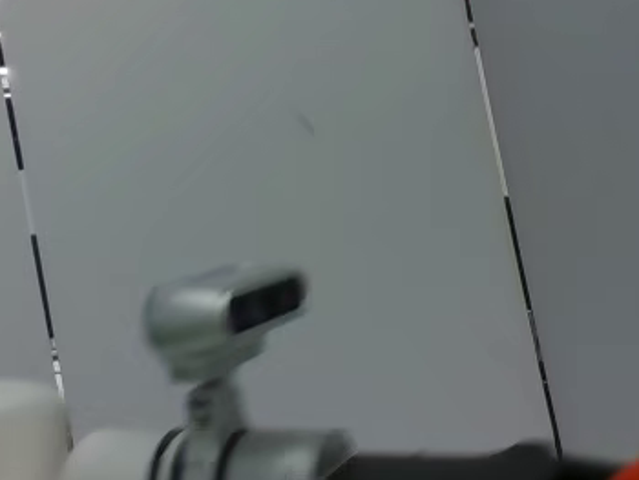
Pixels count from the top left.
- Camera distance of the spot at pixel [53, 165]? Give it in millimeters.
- 887 mm
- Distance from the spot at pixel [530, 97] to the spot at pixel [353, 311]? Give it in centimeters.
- 23.3 cm
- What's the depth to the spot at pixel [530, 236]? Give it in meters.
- 0.964 m
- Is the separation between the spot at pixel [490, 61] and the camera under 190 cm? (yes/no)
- Yes
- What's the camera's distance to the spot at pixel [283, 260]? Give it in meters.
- 0.928 m
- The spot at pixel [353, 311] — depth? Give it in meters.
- 0.943 m
